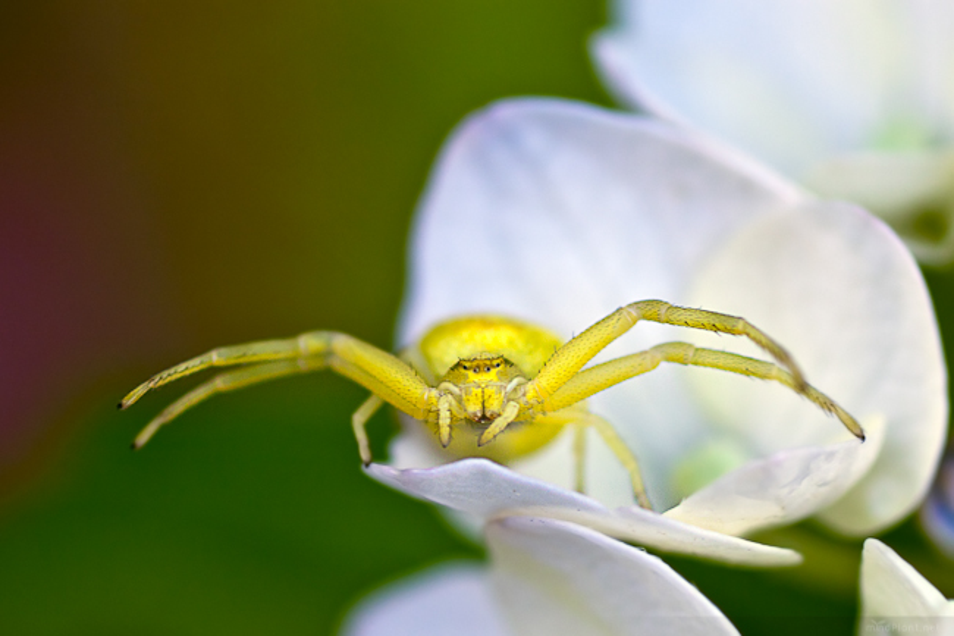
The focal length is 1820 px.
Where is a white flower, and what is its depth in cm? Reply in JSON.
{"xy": [681, 246], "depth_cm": 5.5}
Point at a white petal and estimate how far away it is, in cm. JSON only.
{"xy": [574, 507], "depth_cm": 4.4}
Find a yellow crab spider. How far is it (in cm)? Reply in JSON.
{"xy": [489, 376], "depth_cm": 4.9}
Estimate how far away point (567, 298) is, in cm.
5.7
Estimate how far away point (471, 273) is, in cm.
5.7
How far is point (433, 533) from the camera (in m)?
0.07
